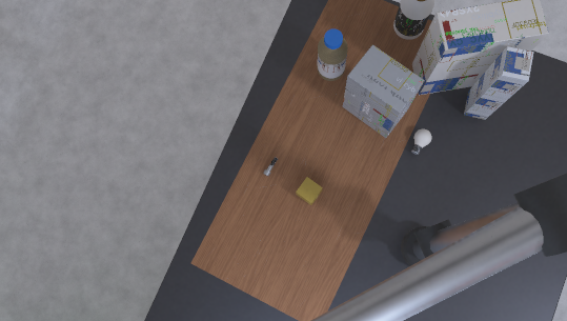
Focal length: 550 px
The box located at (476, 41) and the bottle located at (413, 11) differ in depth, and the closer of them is the box.
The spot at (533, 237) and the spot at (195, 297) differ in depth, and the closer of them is the spot at (533, 237).
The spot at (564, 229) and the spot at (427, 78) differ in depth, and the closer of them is the spot at (564, 229).
